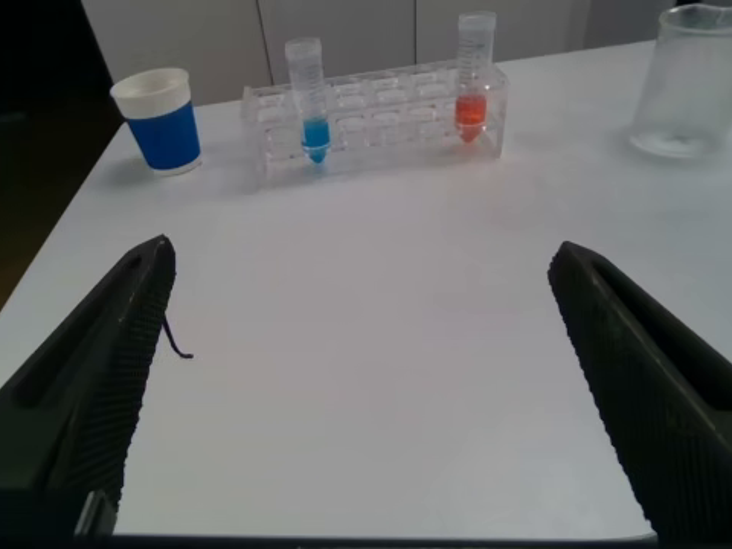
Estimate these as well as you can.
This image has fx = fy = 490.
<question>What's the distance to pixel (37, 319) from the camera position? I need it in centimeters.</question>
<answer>35.5 centimeters.</answer>
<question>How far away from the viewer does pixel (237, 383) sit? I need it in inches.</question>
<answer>11.9 inches.</answer>
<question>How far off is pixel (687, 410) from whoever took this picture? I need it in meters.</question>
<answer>0.074 meters.</answer>
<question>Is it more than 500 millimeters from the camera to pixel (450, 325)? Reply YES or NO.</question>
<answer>NO.</answer>
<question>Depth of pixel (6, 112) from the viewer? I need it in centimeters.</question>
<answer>273.9 centimeters.</answer>
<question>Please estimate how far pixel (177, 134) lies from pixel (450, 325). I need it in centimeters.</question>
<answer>33.7 centimeters.</answer>
